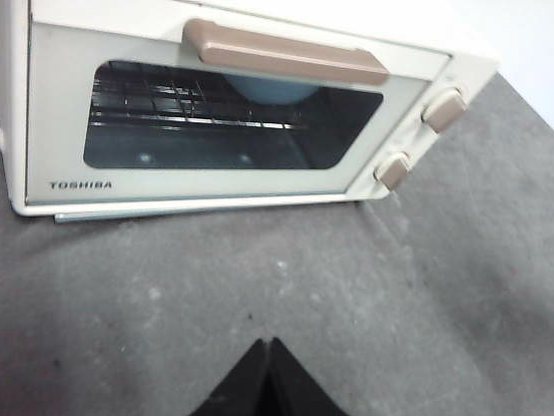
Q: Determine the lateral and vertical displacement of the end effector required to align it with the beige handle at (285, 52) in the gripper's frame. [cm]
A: It's 0.8 cm to the right and 8.0 cm up.
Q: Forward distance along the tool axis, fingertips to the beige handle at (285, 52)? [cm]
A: 17.3 cm in the pointing direction.
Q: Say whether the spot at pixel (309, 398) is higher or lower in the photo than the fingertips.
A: The spot at pixel (309, 398) is lower in the photo.
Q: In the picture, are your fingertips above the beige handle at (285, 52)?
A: No.
